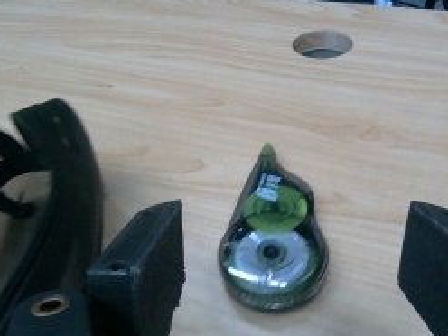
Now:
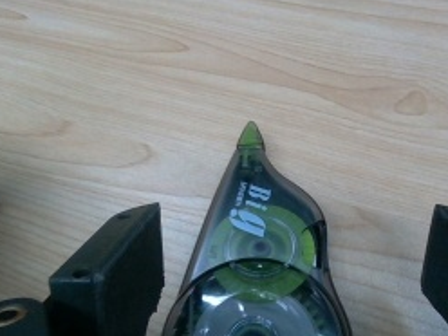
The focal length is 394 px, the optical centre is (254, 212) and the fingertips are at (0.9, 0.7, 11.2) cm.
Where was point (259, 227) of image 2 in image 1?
[274, 196]
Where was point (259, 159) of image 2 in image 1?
[273, 162]
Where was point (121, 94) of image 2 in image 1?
[181, 131]
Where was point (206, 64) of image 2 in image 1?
[236, 112]
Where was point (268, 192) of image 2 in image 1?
[279, 178]
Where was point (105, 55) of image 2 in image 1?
[168, 108]
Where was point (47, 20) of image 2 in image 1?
[127, 87]
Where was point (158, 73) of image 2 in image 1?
[204, 118]
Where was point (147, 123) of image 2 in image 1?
[199, 147]
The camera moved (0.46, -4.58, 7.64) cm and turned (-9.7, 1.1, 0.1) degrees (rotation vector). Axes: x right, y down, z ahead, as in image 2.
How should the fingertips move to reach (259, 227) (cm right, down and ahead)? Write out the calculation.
In image 1: (274, 196)
Lens distortion: small
Without the rotation = (274, 196) rotated by (9.7, -1.1, -0.1) degrees = (267, 128)
Disparity in y = 128 - 227 = -99 px
Pixels from centre = 128 - 212 = -84 px
Depth = (focal length * move down - pixels from centre * move ahead) / disparity = (394 * (-4.58) - (-84) * 7.64) / (-99) = (-1804.52 - (-641.76)) / (-99) = -1162.76 / (-99) = 11.7 cm
Right of the camera = (x - centre x) * depth / focal length = (259 - 254) * 11.7 / 394 = 0.1 cm
Down from the camera = (y - centre y) * depth / focal length = (227 - 212) * 11.7 / 394 = 0.4 cm
From the fingertips = (right, down, depth) - fingertips = (0.1, 0.4, 11.7) - (0.9, 0.7, 11.2) = (-0.8, -0.3, 0.5) cm
Would closing now pinch that exact spot? maybe
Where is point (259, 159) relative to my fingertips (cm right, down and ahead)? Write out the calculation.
In image 1: (273, 162)
Lens distortion: small
Without the rotation = (273, 162) rotated by (9.7, -1.1, -0.1) degrees = (266, 92)
Disparity in y = 92 - 159 = -67 px
Pixels from centre = 92 - 212 = -120 px
Depth = (focal length * move down - pixels from centre * move ahead) / disparity = (394 * (-4.58) - (-120) * 7.64) / (-67) = (-1804.52 - (-916.8)) / (-67) = -887.72 / (-67) = 13.2 cm
Right of the camera = (x - centre x) * depth / focal length = (259 - 254) * 13.2 / 394 = 0.2 cm
Down from the camera = (y - centre y) * depth / focal length = (159 - 212) * 13.2 / 394 = -1.8 cm
From the fingertips = (right, down, depth) - fingertips = (0.2, -1.8, 13.2) - (0.9, 0.7, 11.2) = (-0.7, -2.5, 2.0) cm
Would closing now pinch that exact spot? no
